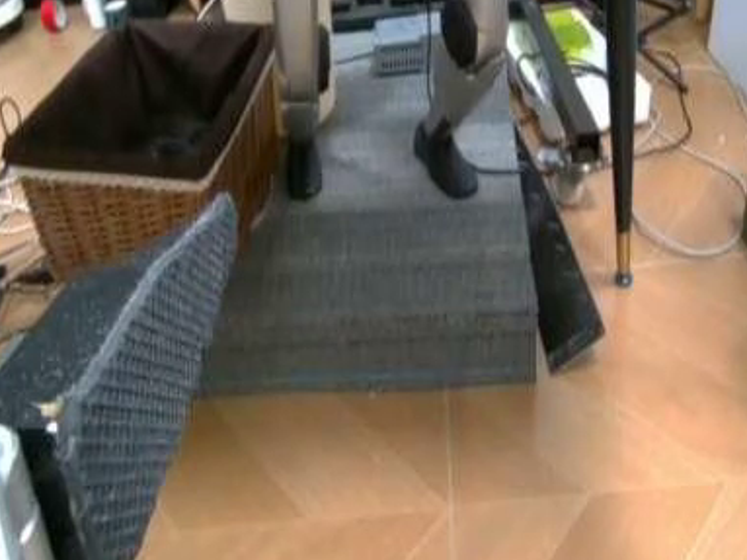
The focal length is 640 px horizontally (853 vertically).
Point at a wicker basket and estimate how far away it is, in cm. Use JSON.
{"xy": [92, 215], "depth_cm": 105.8}
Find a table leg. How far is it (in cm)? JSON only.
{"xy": [617, 63], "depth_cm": 104.1}
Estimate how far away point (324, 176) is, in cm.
139.8
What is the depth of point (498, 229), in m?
1.22
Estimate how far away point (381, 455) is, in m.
1.03
